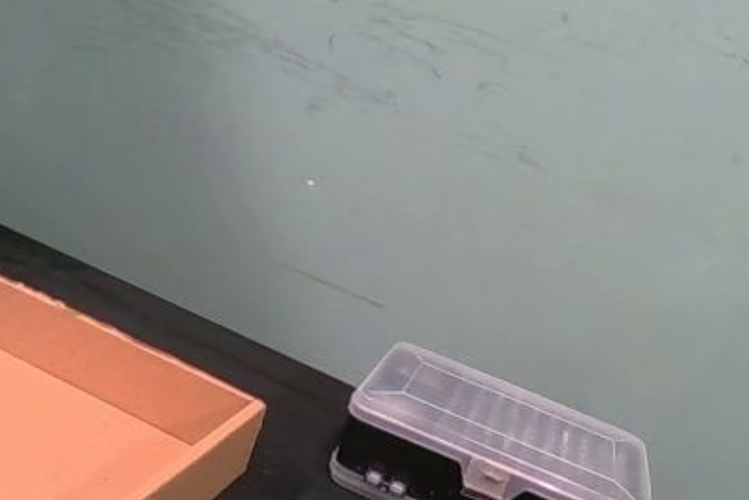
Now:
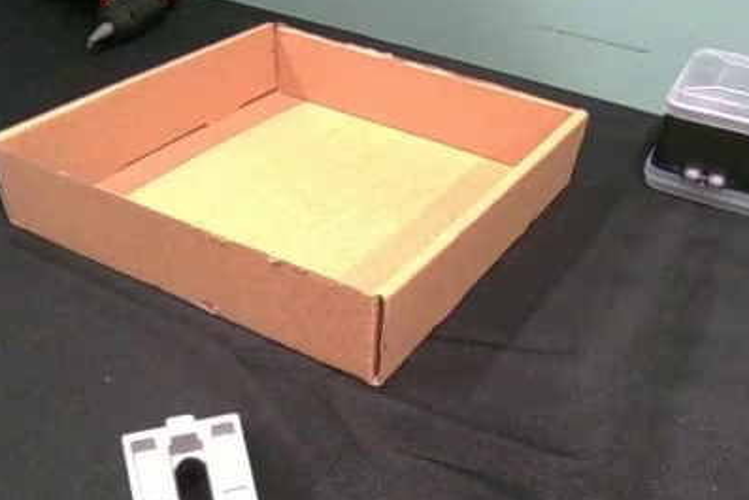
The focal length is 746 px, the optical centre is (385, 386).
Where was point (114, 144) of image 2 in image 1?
out of view
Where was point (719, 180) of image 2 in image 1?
[400, 487]
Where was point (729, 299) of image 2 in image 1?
out of view
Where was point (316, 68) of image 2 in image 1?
out of view
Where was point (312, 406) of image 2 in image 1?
out of view
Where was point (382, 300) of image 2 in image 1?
out of view
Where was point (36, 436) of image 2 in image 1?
out of view
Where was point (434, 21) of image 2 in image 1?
[183, 240]
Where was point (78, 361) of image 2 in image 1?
out of view
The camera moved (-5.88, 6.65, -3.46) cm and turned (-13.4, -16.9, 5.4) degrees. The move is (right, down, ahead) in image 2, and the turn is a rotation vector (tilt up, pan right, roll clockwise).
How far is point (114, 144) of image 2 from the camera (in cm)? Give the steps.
Same point in image 1: out of view, so can't triangulate
Depth ≈ 37.0 cm
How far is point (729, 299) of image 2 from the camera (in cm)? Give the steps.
Same point in image 1: out of view, so can't triangulate
Depth ≈ 33.5 cm
